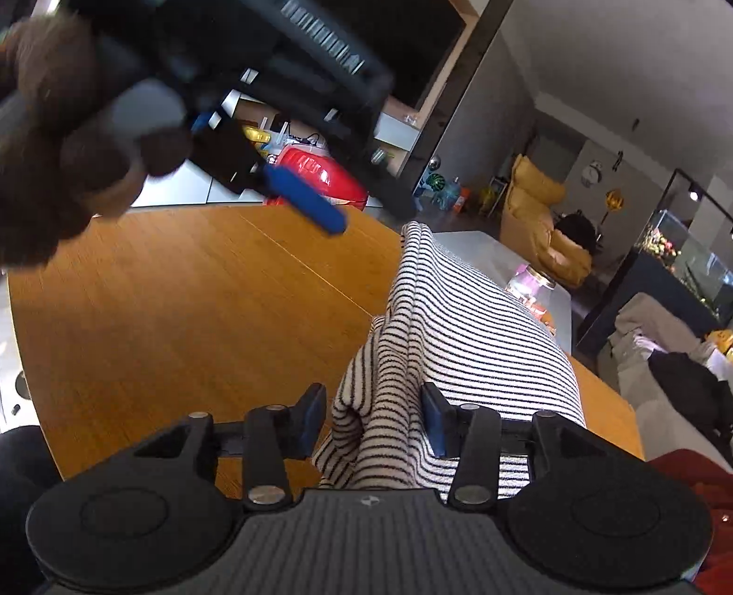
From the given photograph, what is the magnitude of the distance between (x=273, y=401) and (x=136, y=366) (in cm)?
8.4

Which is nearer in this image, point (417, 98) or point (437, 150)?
point (417, 98)

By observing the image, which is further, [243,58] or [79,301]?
[79,301]

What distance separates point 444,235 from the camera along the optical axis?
4.148 feet

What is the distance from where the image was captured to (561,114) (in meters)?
4.62

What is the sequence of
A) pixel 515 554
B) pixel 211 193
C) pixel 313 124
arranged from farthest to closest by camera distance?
pixel 211 193
pixel 313 124
pixel 515 554

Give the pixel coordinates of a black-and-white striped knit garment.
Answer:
(459,357)

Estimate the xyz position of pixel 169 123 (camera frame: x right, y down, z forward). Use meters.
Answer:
(-0.075, -0.067, 0.106)

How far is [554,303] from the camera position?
1203mm

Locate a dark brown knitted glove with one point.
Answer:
[61,146]

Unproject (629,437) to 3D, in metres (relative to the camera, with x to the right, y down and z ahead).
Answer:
(0.341, 0.177, 0.331)

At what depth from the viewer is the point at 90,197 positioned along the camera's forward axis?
9.0 cm

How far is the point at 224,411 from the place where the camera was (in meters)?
0.17

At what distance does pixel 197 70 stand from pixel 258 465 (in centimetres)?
13.3

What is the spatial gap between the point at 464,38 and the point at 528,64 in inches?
86.53

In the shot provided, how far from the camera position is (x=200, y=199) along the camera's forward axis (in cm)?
155.7

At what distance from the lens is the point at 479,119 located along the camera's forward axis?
3726mm

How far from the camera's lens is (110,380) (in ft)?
0.48

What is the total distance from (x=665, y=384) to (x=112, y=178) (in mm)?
1611
